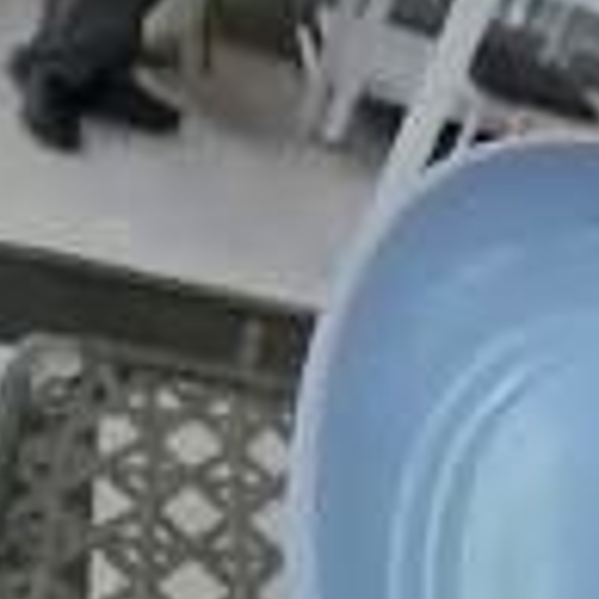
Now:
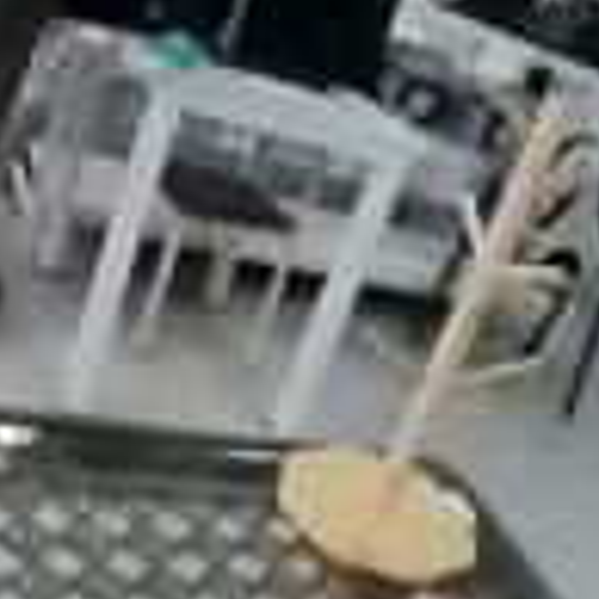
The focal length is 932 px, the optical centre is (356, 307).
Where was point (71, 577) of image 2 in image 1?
hidden
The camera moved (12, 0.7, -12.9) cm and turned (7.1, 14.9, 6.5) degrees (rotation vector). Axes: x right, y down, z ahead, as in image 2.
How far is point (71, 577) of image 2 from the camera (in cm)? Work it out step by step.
In image 1: hidden, so can't triangulate
Depth by eye ≈ 53.1 cm
